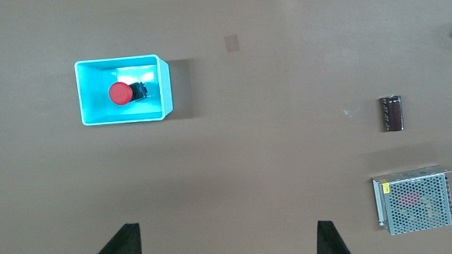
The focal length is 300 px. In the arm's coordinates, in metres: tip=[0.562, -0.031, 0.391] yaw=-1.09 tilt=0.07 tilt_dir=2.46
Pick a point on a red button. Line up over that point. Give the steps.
Red button: pixel (120, 91)
Going straight down, the gripper lands at: (257, 124)
Gap right in the image ~ -0.219 m
Gap up in the image ~ 0.068 m
Image right, in the arm's axes = (cos(yaw), sin(yaw)) = (cos(-1.09), sin(-1.09)) = (0.462, -0.887)
Image up, in the arm's axes = (-sin(yaw), cos(yaw)) = (0.887, 0.462)
Move = gap right * image right + gap up * image up = -0.219 * (0.462, -0.887) + 0.068 * (0.887, 0.462) = (-0.041, 0.226) m
New position = tip + move = (0.562, -0.031) + (-0.041, 0.226) = (0.521, 0.195) m
Distance to move = sqrt((-0.041)**2 + 0.226**2) = 0.230 m
Lined up before the move (within 0.02 m)? 0.230 >= 0.02, so no
